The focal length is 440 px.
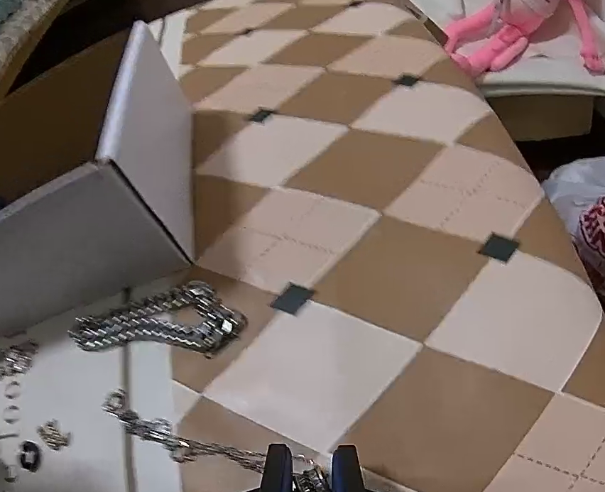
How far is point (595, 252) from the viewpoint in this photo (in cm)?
48.1

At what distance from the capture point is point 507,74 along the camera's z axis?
602 millimetres

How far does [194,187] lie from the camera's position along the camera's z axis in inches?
8.61

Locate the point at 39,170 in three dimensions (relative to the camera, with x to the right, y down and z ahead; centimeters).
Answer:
(-17.5, -6.0, 25.7)

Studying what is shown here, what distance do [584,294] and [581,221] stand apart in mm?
455

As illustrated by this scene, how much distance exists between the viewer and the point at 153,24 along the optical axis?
37.8 centimetres

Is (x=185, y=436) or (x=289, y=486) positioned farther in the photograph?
(x=185, y=436)

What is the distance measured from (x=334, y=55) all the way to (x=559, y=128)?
57.8cm

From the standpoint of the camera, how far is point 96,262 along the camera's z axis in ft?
0.565

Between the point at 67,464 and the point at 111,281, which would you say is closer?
the point at 67,464

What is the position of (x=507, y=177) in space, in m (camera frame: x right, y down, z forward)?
(0.090, -0.034, 0.179)

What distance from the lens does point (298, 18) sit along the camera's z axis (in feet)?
1.007

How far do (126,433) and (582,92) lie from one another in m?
0.751

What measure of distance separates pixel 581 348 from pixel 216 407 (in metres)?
0.136

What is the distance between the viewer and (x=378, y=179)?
0.194 meters

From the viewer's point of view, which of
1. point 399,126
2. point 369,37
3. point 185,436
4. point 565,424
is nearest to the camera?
point 565,424

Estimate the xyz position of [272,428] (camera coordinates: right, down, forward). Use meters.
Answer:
(-0.011, 0.062, 0.141)

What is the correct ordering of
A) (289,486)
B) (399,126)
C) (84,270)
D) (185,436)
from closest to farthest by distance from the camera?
(289,486) → (185,436) → (84,270) → (399,126)

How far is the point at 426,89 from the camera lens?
225mm

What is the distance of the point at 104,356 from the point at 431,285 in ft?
0.460

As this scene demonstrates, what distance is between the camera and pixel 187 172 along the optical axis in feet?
0.715

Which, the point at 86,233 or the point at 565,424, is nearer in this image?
the point at 565,424

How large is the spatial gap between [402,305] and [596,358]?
7.6 cm
